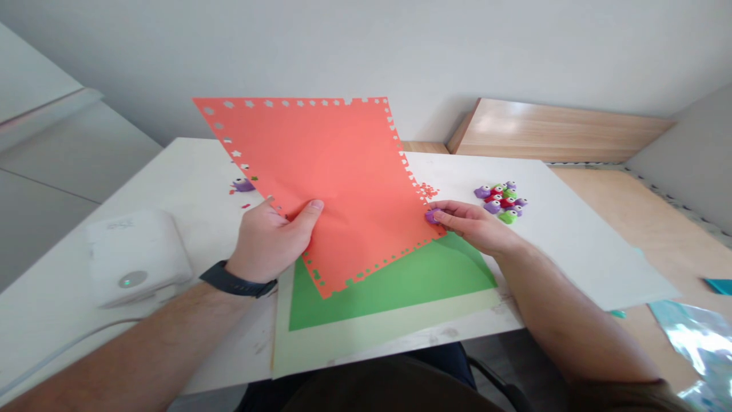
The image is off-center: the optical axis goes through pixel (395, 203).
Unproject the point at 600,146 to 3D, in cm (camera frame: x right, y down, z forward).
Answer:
(156.7, -57.8, 136.5)

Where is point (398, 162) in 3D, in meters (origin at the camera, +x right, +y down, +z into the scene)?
(0.002, -0.086, 0.285)

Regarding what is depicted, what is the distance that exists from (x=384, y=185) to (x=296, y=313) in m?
0.247

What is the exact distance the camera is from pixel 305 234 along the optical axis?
0.204 m

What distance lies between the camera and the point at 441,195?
0.408 m

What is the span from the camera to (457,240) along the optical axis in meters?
0.309

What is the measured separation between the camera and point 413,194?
29.9 centimetres

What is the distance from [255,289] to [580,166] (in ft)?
6.728

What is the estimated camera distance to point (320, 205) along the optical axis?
23.7 centimetres

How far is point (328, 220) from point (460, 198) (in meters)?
0.297

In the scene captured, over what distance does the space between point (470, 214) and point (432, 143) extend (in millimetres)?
925

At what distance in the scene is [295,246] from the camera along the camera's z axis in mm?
194

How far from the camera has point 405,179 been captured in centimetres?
29.5

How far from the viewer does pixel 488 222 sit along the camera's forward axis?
0.780ft

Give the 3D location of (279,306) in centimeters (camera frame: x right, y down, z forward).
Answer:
(-14.7, 17.1, 22.3)

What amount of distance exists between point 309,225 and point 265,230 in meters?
0.042

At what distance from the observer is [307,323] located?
21.5 cm
